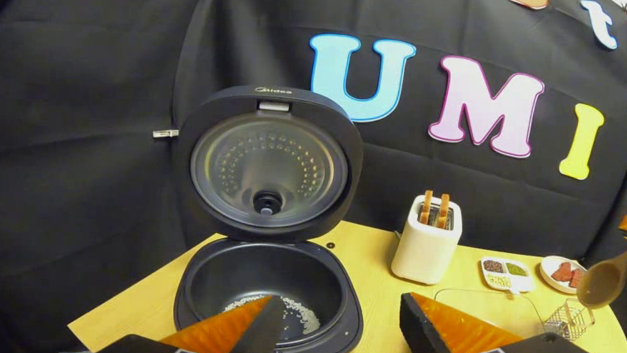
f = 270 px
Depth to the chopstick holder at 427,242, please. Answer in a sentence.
The scene depth at the chopstick holder at 427,242 is 0.496 meters.
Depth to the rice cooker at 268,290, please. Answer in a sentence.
The scene depth at the rice cooker at 268,290 is 0.403 meters.
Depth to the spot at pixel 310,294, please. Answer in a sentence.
The scene depth at the spot at pixel 310,294 is 0.382 meters.
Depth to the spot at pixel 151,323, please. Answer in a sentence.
The scene depth at the spot at pixel 151,323 is 0.329 meters.
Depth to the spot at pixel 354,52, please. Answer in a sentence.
The scene depth at the spot at pixel 354,52 is 0.741 meters.
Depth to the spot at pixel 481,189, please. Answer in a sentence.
The scene depth at the spot at pixel 481,189 is 0.714 meters.
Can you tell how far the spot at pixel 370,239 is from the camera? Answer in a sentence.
The spot at pixel 370,239 is at a depth of 0.727 meters.
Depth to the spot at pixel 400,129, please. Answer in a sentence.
The range from the camera to the spot at pixel 400,129 is 0.756 meters.
